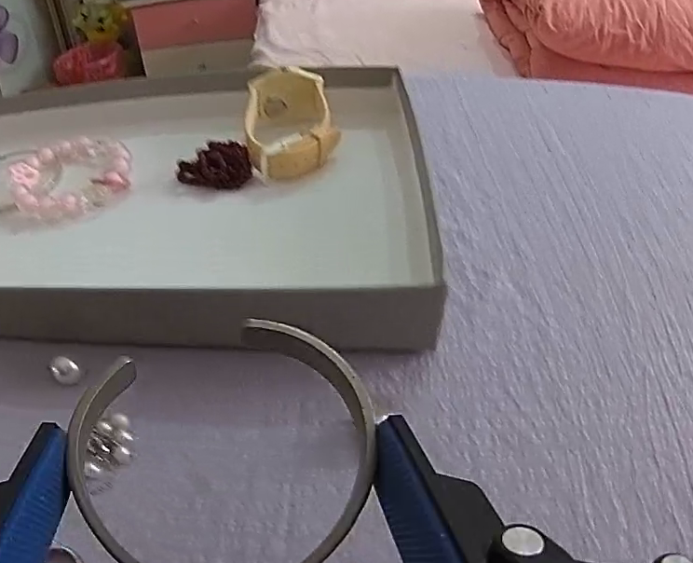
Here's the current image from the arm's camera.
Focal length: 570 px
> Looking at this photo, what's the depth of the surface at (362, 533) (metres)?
approximately 0.170 metres
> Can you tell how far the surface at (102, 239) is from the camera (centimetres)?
approximately 27.7 centimetres
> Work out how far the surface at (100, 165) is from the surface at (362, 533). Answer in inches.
approximately 10.7 inches
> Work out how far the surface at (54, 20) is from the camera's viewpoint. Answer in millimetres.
approximately 1940 millimetres
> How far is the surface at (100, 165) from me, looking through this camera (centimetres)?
approximately 32.9 centimetres
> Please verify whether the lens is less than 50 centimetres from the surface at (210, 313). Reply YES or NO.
YES
